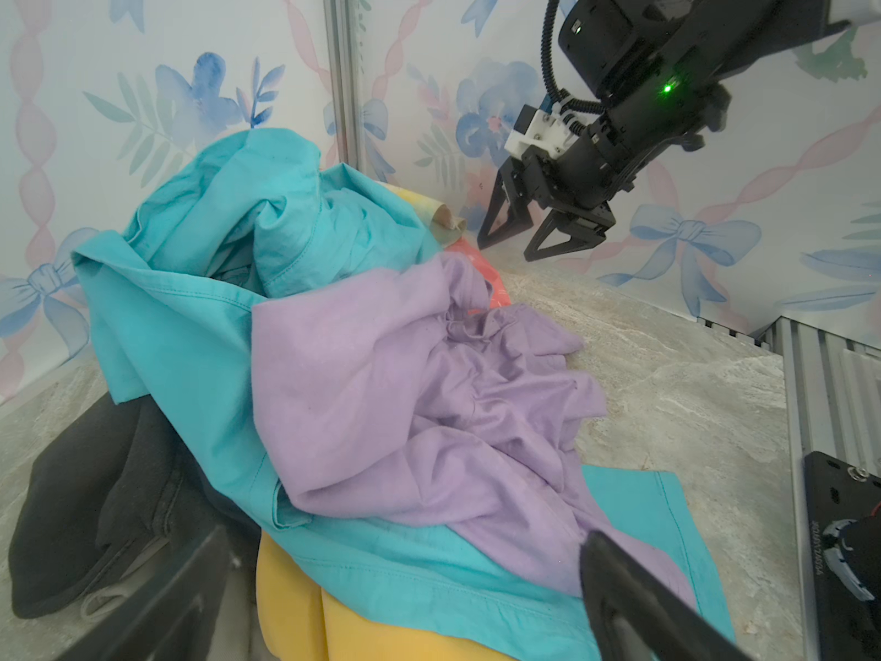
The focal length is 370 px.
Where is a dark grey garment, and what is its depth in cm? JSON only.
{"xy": [119, 489], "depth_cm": 25.8}
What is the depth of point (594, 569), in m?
0.09
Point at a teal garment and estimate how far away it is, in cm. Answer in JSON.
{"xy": [258, 226], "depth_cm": 23.9}
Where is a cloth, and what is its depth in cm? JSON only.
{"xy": [313, 629], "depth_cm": 22.5}
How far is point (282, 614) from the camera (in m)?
0.23
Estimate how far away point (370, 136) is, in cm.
69.9
